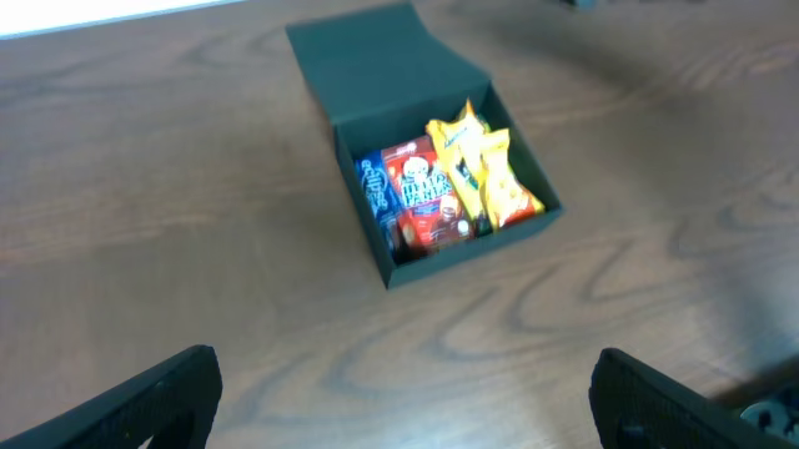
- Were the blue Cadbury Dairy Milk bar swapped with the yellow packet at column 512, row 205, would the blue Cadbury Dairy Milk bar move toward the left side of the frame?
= no
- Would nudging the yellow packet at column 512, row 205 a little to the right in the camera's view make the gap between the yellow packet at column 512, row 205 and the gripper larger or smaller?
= larger
